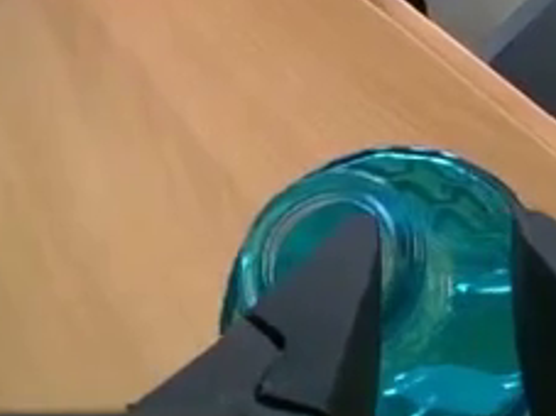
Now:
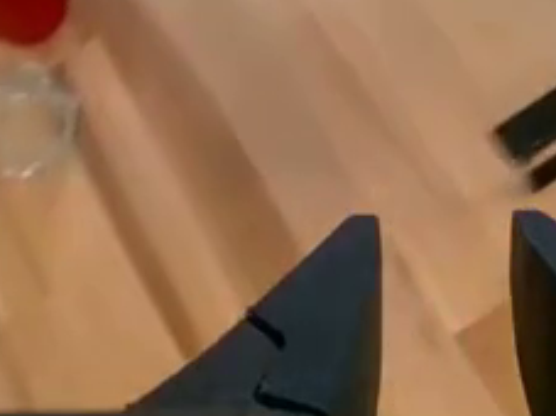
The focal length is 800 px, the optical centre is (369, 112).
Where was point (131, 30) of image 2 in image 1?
out of view
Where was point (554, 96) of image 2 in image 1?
out of view
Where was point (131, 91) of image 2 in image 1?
out of view
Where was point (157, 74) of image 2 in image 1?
out of view
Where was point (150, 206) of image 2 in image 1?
out of view
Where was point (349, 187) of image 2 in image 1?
out of view
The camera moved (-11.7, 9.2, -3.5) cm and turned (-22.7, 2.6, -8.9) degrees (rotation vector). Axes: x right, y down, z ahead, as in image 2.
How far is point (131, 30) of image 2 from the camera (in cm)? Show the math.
Same point in image 1: out of view, so can't triangulate
Estimated depth ~ 46.4 cm
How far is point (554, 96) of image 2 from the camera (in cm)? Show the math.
Same point in image 1: out of view, so can't triangulate
Estimated depth ~ 22.7 cm
